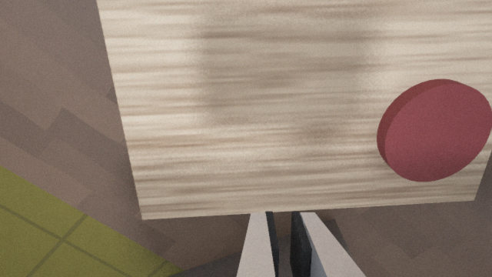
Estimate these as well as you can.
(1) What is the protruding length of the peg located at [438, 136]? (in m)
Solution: Approximately 0.008 m
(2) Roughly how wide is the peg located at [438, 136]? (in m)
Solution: Approximately 0.048 m
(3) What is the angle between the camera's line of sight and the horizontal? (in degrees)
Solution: Approximately 64°
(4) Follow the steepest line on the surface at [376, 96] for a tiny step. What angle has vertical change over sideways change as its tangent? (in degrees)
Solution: Approximately 0°
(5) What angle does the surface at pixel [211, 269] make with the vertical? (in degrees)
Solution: Approximately 0°
